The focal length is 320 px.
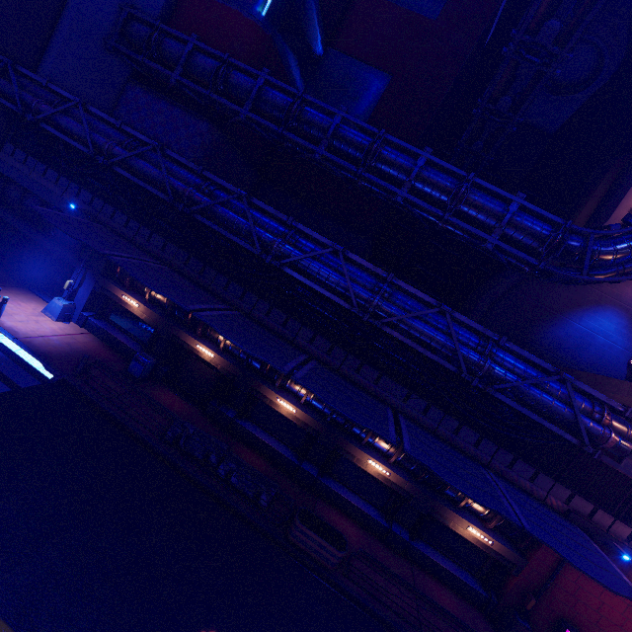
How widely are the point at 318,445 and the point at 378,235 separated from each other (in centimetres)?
2460

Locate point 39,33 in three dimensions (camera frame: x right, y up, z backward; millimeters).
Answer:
(-15860, 16200, -18094)

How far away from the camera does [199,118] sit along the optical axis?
19.8 m

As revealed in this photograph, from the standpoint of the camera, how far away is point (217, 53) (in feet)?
58.9

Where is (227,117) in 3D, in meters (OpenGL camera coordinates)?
(-5.58, 12.55, -19.94)

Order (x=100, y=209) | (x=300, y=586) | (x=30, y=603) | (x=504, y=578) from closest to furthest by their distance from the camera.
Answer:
1. (x=30, y=603)
2. (x=300, y=586)
3. (x=504, y=578)
4. (x=100, y=209)

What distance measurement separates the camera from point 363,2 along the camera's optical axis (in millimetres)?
26172

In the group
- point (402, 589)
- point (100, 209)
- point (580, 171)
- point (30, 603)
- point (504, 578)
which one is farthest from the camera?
point (580, 171)

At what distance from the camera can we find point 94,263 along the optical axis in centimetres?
1725

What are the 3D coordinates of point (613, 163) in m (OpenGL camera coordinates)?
(23.07, 11.82, -24.48)

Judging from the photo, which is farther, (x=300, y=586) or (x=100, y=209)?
(x=100, y=209)

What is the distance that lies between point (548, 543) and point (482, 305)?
15140 millimetres

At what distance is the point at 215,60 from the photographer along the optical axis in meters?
18.5

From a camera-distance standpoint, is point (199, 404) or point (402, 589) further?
point (199, 404)

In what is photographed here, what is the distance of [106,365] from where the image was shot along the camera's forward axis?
13.4 meters

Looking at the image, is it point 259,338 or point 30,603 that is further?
point 259,338

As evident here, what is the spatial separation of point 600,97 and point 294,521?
57750mm

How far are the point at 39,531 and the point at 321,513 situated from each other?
10.1 metres

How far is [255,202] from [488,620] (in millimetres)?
20907

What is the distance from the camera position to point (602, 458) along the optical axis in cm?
1188

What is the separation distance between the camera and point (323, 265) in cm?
1384

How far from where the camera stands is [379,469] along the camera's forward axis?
573 inches

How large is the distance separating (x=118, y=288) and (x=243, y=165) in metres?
13.3
